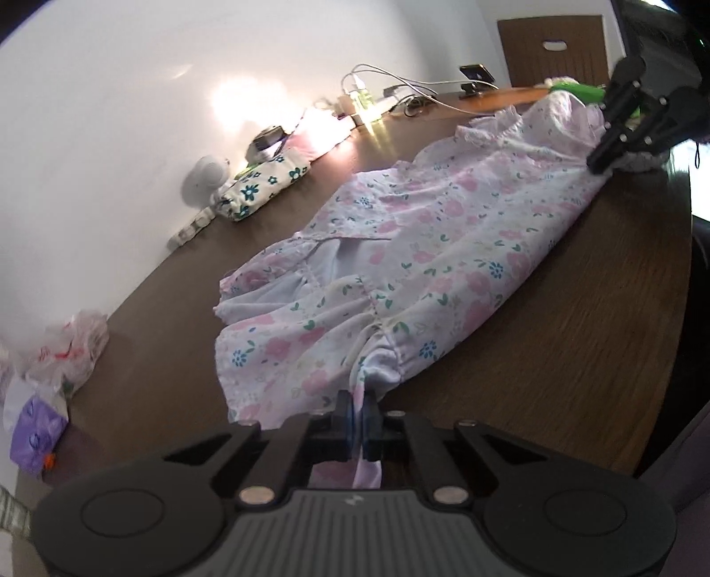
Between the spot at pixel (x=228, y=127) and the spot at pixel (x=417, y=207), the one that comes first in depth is the spot at pixel (x=417, y=207).
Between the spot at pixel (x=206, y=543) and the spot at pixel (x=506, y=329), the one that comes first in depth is the spot at pixel (x=206, y=543).
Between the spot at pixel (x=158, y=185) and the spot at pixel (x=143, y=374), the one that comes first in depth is the spot at pixel (x=143, y=374).
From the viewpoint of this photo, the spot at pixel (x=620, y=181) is 21 cm away.
